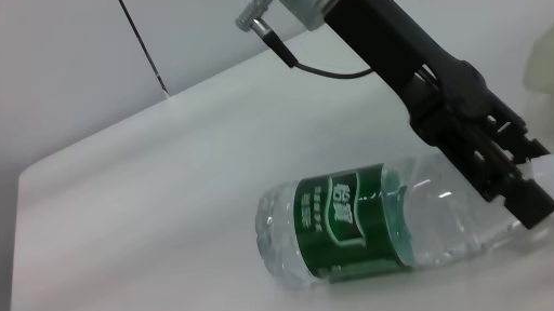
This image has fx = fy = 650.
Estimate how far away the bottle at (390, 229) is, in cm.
36.8
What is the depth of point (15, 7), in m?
0.784
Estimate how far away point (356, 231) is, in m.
0.371
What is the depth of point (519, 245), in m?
0.368
